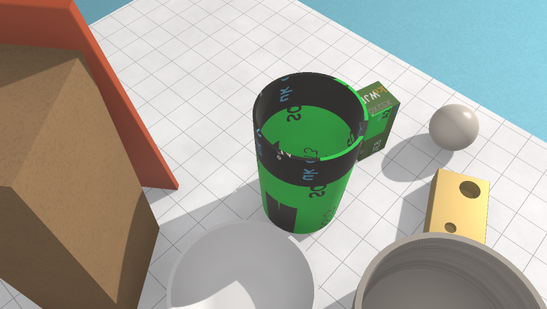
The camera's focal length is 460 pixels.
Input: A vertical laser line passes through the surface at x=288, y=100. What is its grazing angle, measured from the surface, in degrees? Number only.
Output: 2
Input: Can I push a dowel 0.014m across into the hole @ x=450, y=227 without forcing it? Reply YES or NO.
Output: NO
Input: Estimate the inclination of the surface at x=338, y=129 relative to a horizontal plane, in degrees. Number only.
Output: 88
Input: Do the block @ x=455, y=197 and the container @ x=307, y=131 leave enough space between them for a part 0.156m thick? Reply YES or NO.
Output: NO
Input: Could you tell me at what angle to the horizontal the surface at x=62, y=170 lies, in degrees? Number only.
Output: 90
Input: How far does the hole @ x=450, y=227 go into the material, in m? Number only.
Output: 0.005
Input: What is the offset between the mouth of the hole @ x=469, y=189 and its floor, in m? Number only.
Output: 0.015
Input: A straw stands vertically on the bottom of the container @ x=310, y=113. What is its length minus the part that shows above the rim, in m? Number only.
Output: 0.109
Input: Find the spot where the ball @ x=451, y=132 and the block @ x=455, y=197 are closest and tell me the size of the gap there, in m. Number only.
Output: 0.027
